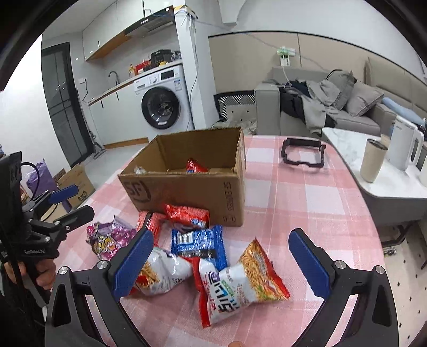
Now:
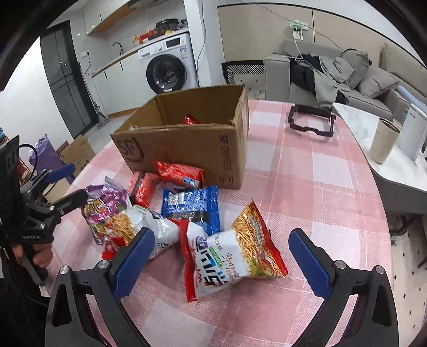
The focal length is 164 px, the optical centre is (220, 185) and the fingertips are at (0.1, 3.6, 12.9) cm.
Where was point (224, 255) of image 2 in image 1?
[235, 286]
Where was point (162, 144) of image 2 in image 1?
[169, 188]
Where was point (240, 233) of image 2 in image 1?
[247, 266]
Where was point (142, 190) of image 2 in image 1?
[150, 229]
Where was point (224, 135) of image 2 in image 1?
[228, 182]
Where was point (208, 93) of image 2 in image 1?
[208, 136]
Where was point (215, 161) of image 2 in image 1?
[219, 203]
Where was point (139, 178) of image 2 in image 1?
[147, 218]
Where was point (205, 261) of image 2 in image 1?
[219, 292]
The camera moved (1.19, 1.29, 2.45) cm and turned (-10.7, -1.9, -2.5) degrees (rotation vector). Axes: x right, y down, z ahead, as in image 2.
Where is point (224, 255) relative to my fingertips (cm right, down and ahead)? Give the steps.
In image 1: (235, 286)
Lens distortion: noticeable, but triangulation still works here
Corrected for the turn = (235, 286) rotated by (10.7, 1.9, 2.5) degrees = (236, 249)
Shift in x = 236 - 224 = 12 px
Pixels from centre = 236 - 220 = 16 px
Depth = (focal length * move right - pixels from centre * move ahead) / shift = (164 * 1.19 - 16 * 2.45) / 12 = (195.16 - 39.2) / 12 = 155.96 / 12 = 13.0 cm
Right of the camera ~ 0.3 cm
Down from the camera ~ 6.0 cm
From the fingertips = (right, down, depth) - fingertips = (0.3, 6.0, 13.0) - (0.1, 3.6, 12.9) = (0.2, 2.4, 0.1) cm
Between the fingers? no
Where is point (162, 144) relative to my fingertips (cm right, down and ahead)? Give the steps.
In image 1: (169, 188)
Lens distortion: too large to triangulate
Depth by eye ~ 19.5 cm
Right of the camera ~ -7.4 cm
Down from the camera ~ -5.2 cm
From the fingertips = (right, down, depth) - fingertips = (-7.4, -5.2, 19.5) - (0.1, 3.6, 12.9) = (-7.5, -8.8, 6.6) cm
Between the fingers? no
